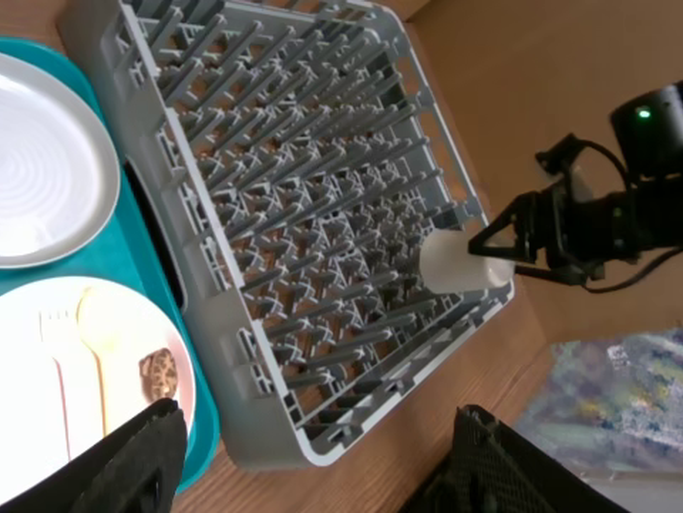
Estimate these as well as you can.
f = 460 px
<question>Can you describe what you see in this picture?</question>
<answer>A grey dish rack with rows of prongs sits on a brown wood-look surface beside a teal tray of plates, while a black robot gripper holds a white cup at the rack's edge.</answer>
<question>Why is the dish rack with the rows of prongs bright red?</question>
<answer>The dish rack isn't bright red; it is grey.</answer>
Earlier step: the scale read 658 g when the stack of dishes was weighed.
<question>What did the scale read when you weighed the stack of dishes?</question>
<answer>The scale read 658 g.</answer>
<question>Which has the lower depth value, the white cup near 450,262 or the surface at 372,61?</question>
<answer>The white cup near 450,262</answer>
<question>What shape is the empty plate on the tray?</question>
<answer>The empty plate is round.</answer>
